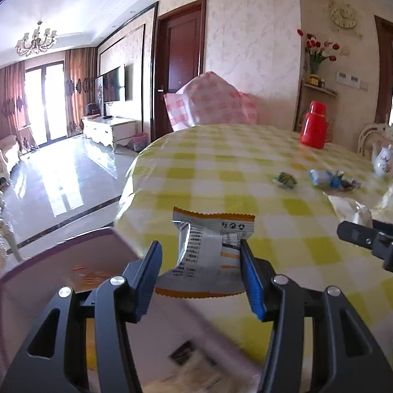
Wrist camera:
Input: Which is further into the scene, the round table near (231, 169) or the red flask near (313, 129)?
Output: The red flask
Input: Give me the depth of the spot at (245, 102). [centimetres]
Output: 142.7 cm
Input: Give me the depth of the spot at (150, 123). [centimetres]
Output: 263.4 cm
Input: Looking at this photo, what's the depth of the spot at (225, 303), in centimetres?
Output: 16.4 cm
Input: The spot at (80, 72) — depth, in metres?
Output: 3.313 m
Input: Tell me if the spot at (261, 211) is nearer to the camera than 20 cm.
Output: Nope
